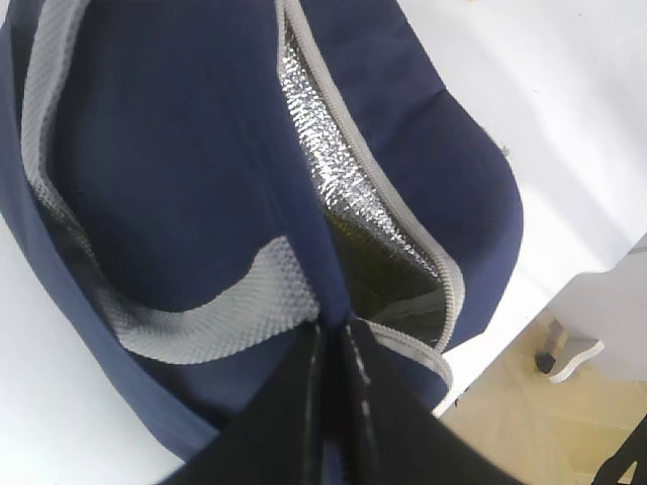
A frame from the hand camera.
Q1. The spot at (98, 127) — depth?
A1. 15.5 centimeters

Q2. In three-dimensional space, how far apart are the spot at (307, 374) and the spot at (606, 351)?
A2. 164.4 centimeters

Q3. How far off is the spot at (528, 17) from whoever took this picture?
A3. 55.0 centimeters

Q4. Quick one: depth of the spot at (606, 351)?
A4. 146.8 centimeters

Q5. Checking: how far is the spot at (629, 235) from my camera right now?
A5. 54.1 centimeters

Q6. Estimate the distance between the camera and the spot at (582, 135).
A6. 54.4 centimeters

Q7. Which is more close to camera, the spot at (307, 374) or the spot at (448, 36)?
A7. the spot at (307, 374)

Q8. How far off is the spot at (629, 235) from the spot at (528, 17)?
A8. 26.1 centimeters

